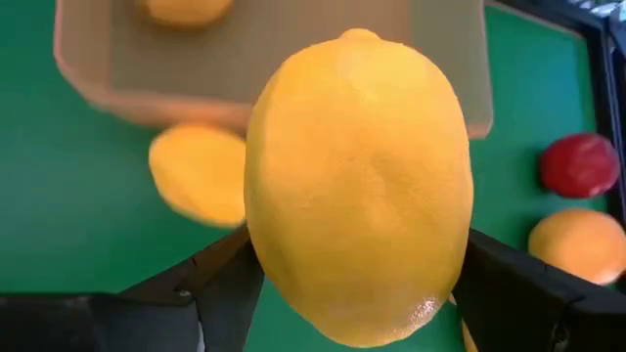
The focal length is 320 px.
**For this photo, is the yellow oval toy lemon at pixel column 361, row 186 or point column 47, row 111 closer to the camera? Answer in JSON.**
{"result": "yellow oval toy lemon at pixel column 361, row 186"}

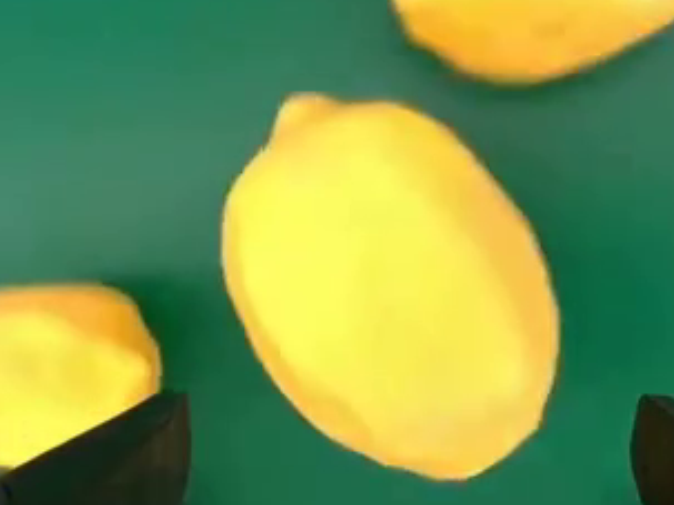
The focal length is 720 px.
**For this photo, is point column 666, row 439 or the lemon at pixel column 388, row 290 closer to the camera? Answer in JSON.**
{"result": "point column 666, row 439"}

